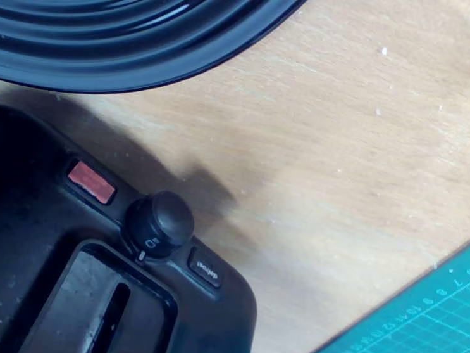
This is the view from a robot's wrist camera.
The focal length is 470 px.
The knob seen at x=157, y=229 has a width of 3.7 centimetres.
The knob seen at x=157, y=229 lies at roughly 25.3 centimetres from the camera.
